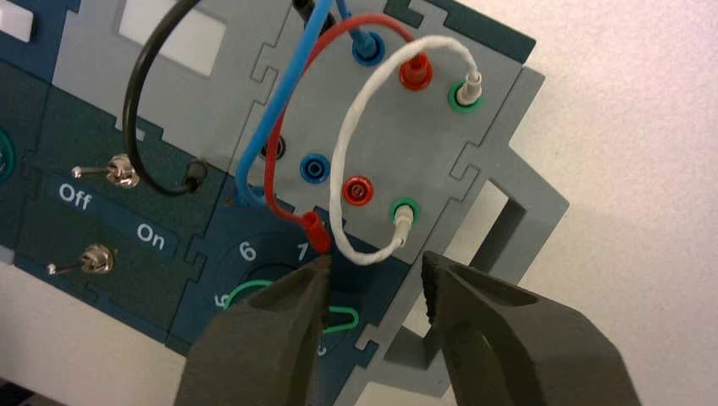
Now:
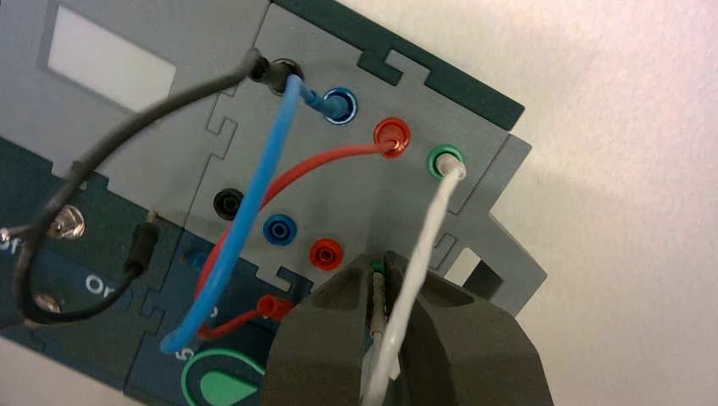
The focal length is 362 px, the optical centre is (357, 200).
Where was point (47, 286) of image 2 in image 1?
[103, 235]
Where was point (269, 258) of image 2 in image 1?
[305, 196]
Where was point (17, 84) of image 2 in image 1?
[93, 49]
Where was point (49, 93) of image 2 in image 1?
[118, 55]
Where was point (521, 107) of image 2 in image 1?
[534, 41]
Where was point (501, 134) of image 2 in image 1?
[516, 67]
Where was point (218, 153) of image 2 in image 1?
[261, 99]
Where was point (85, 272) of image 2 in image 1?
[137, 221]
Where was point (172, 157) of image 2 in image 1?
[219, 106]
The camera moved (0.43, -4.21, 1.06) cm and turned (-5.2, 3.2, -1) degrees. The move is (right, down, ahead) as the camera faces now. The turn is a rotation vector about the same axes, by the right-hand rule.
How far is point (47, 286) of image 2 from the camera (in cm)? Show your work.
In image 1: (103, 235)
Lens distortion: small
With the camera's turn undone = (103, 235) rotated by (5.2, -3.2, 1) degrees = (72, 198)
Shift in y = 198 - 286 = -88 px
Pixels from centre = 198 - 200 = -2 px
Depth = (focal length · move down - pixels from centre · move ahead) / shift = (362 · (-4.21) - (-2) · 1.06) / (-88) = (-1524.02 - (-2.12)) / (-88) = -1521.9 / (-88) = 17.3 cm
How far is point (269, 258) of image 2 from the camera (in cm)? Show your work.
In image 1: (305, 196)
Lens distortion: small
With the camera's turn undone = (305, 196) rotated by (5.2, -3.2, 1) degrees = (284, 162)
Shift in y = 162 - 258 = -96 px
Pixels from centre = 162 - 200 = -38 px
Depth = (focal length · move down - pixels from centre · move ahead) / shift = (362 · (-4.21) - (-38) · 1.06) / (-96) = (-1524.02 - (-40.28)) / (-96) = -1483.74 / (-96) = 15.5 cm
